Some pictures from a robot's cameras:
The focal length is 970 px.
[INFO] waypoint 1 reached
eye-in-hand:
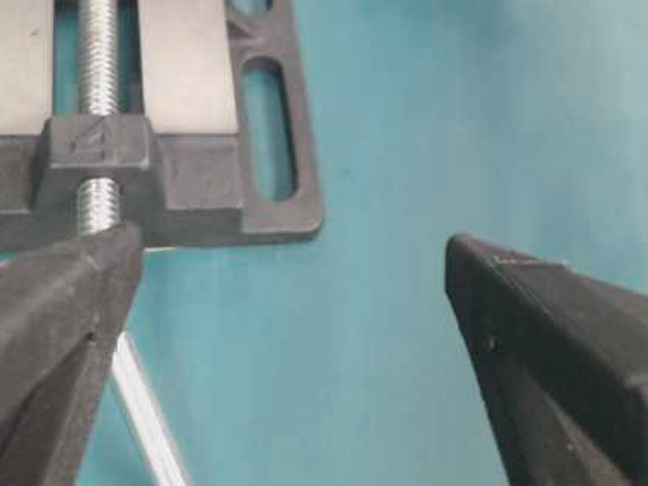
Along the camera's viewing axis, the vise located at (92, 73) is 32 cm out.
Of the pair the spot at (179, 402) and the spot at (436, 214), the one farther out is the spot at (436, 214).
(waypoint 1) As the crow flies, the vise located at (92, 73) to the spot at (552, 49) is 21 cm.
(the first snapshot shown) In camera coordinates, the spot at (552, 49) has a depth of 43 cm.
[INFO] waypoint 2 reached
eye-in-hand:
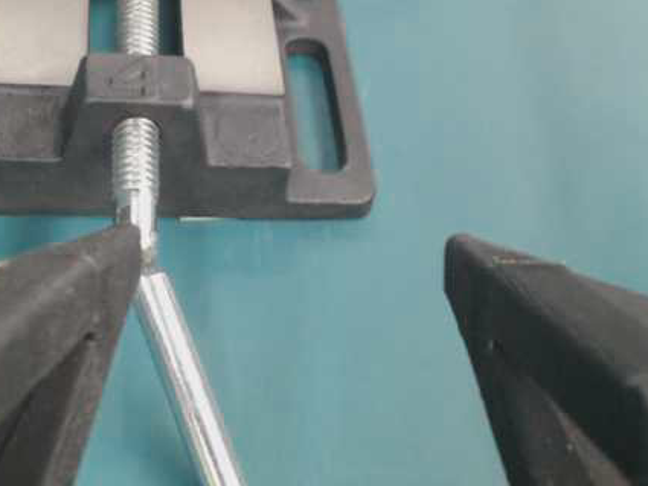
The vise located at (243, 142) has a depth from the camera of 31 cm.
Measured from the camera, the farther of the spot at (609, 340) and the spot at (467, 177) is the spot at (467, 177).
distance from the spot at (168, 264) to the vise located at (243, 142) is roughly 5 cm
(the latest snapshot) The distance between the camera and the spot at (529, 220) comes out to 34 cm.
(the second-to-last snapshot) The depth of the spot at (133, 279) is 16 cm.
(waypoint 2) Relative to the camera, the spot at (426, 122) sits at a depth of 36 cm.
